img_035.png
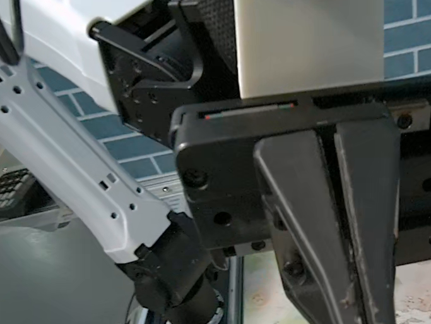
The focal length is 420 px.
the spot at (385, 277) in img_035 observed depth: 9.3 cm
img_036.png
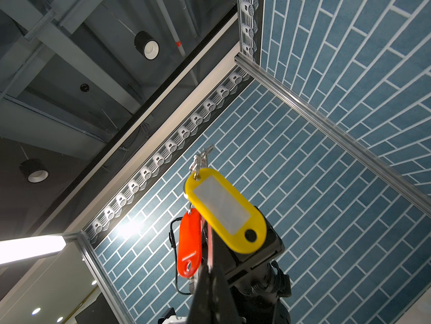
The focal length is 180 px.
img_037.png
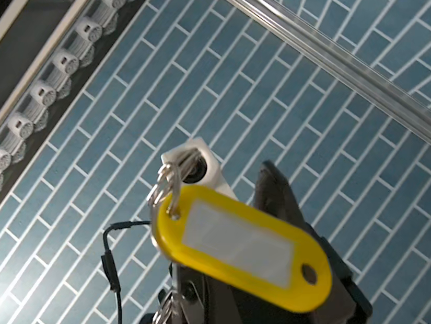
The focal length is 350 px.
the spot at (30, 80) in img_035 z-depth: 42.2 cm
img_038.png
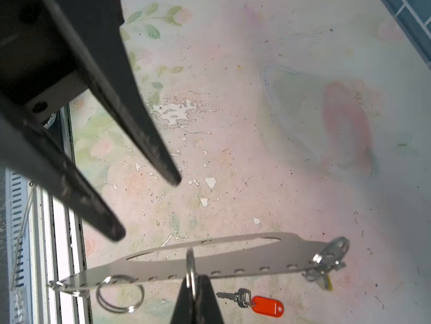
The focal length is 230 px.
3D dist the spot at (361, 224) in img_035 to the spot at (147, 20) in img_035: 20.3 cm
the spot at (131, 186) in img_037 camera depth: 70.0 cm
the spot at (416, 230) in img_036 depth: 58.6 cm
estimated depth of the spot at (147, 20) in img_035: 27.4 cm
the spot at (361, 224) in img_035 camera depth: 10.1 cm
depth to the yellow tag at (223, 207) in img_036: 15.4 cm
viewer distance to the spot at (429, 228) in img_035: 13.4 cm
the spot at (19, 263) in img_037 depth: 66.7 cm
